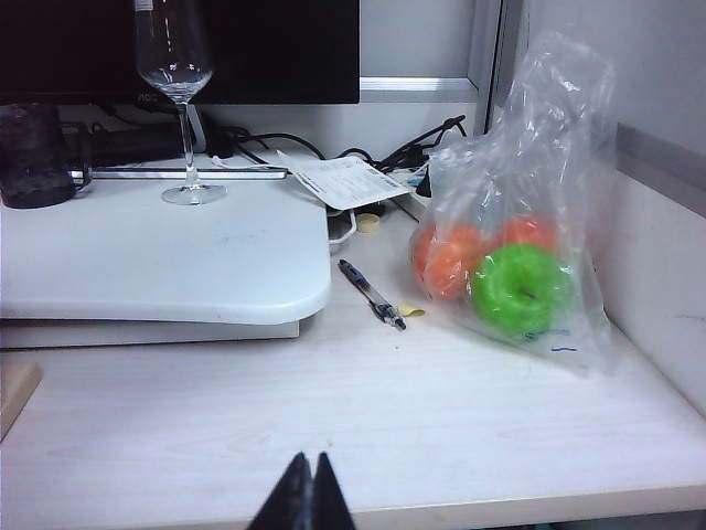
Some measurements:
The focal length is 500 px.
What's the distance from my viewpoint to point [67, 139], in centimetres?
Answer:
62.2 centimetres
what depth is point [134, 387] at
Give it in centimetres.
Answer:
37.8 centimetres
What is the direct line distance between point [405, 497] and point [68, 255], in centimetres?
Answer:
35.2 centimetres
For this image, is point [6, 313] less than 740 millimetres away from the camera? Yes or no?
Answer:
yes
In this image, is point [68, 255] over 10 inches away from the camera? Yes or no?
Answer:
yes
